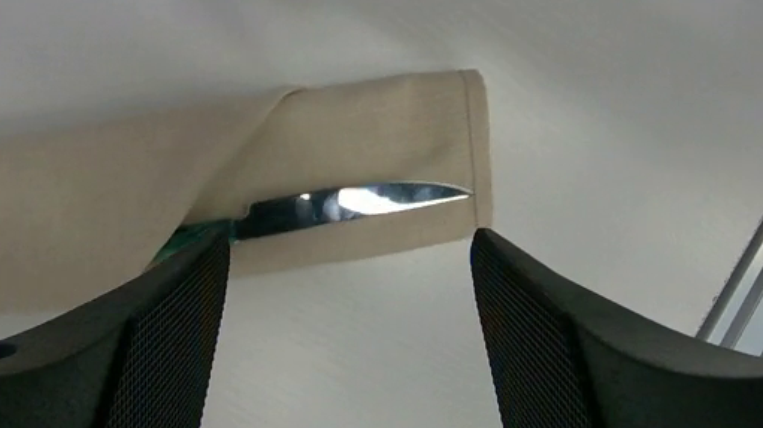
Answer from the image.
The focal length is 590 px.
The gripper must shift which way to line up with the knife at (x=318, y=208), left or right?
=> left
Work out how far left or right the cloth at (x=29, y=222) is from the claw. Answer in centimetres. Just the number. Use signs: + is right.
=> -14.3
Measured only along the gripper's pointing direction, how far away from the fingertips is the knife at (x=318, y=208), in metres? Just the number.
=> 0.089
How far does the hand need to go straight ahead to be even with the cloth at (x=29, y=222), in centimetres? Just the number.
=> 6.8
